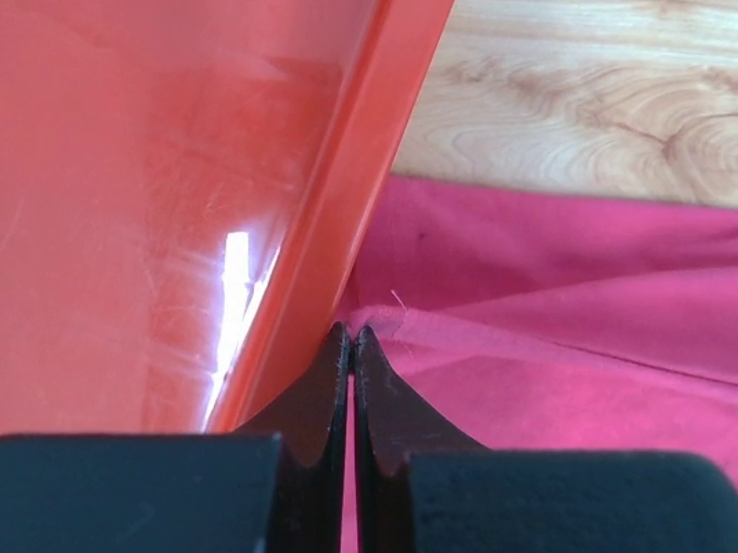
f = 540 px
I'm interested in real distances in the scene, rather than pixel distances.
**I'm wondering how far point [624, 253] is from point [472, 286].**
roughly 6.0 centimeters

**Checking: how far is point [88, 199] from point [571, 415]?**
roughly 20.4 centimeters

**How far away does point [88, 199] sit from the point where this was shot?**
roughly 19.5 centimeters

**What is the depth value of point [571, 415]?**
roughly 21.7 centimeters

